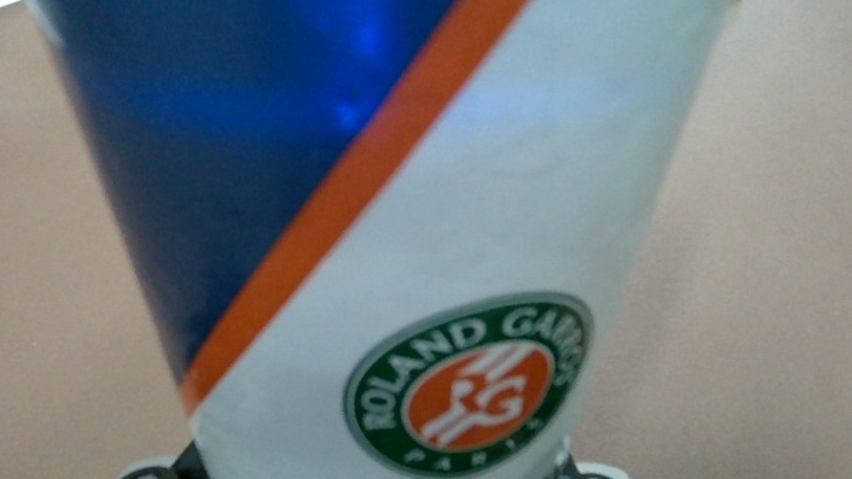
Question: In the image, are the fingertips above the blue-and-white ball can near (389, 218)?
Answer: No.

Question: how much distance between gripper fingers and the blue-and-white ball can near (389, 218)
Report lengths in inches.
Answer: Looks like 4.8 in.

